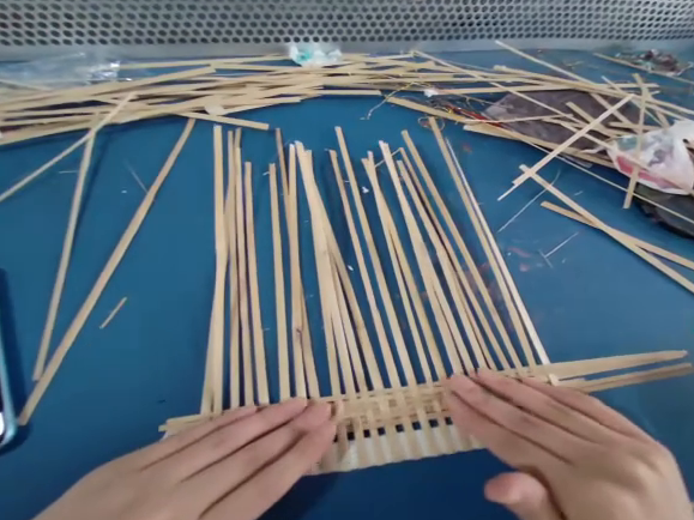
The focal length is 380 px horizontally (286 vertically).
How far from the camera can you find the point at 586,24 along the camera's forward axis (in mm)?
473

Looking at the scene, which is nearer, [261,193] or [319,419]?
[319,419]

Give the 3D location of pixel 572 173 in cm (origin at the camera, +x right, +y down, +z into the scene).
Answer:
(21.4, -11.0, 33.6)

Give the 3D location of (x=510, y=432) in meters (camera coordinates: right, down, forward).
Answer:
(0.084, 0.116, 0.194)

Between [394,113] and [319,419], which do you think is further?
[394,113]

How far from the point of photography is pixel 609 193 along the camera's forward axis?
328 mm

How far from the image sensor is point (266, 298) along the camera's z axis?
265 millimetres

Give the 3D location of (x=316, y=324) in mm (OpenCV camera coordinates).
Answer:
(-19, 55, 254)

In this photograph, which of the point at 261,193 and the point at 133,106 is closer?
the point at 261,193

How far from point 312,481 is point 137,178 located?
0.312 meters

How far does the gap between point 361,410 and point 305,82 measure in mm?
413

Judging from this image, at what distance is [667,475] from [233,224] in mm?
307

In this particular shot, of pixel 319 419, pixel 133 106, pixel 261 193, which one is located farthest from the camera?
pixel 133 106

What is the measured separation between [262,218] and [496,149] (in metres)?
0.244

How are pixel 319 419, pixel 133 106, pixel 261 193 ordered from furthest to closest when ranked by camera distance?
pixel 133 106 > pixel 261 193 > pixel 319 419

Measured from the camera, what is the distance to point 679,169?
32.1 centimetres

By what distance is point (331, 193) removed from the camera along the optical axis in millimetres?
316

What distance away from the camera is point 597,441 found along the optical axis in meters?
0.177

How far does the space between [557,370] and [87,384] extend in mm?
282

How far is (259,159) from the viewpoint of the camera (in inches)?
13.27

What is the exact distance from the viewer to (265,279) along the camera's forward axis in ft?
0.895

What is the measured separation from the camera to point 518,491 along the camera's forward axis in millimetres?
150

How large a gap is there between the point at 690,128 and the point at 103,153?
55.3 centimetres
